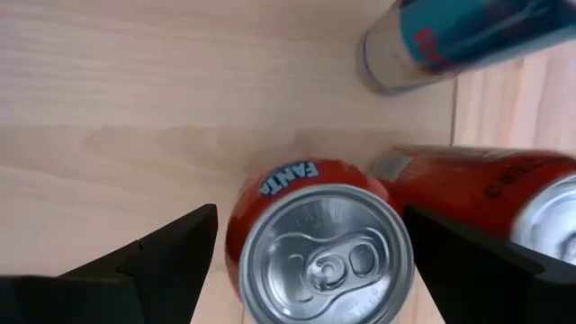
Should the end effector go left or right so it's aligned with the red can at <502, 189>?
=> Right.
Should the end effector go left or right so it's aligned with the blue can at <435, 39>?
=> Right.
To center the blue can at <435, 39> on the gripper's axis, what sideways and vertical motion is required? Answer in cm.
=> Right: 5.4 centimeters / up: 6.2 centimeters.
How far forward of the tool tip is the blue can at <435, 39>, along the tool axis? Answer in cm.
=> 4.0 centimeters.
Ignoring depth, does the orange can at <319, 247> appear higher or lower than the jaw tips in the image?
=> Lower.
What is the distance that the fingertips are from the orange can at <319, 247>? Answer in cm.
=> 2.2 centimeters.
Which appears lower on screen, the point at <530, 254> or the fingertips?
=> The point at <530, 254>.
